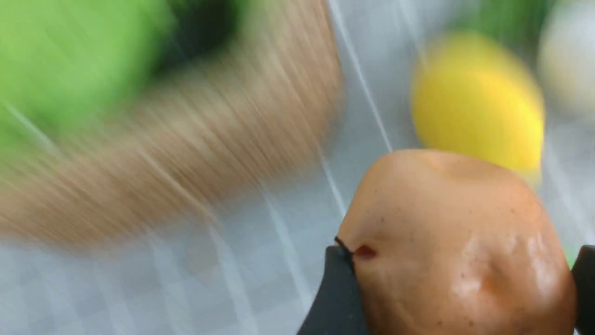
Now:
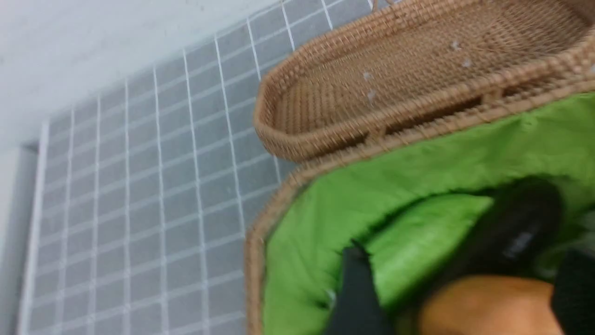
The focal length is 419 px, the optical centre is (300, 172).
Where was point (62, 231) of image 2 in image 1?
out of view
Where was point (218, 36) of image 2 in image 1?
out of view
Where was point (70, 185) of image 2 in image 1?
out of view
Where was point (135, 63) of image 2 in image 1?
out of view
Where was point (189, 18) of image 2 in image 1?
out of view
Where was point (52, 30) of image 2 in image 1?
out of view
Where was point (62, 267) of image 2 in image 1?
out of view
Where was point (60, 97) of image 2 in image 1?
out of view
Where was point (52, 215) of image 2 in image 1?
out of view
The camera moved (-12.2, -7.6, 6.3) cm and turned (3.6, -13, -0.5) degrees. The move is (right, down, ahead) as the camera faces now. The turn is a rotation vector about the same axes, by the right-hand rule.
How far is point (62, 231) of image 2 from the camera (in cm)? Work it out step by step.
Match in image 1: out of view, so can't triangulate
Depth by eye ≈ 52.3 cm
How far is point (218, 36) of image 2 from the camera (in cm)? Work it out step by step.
Match in image 1: out of view, so can't triangulate
Depth by eye ≈ 55.9 cm
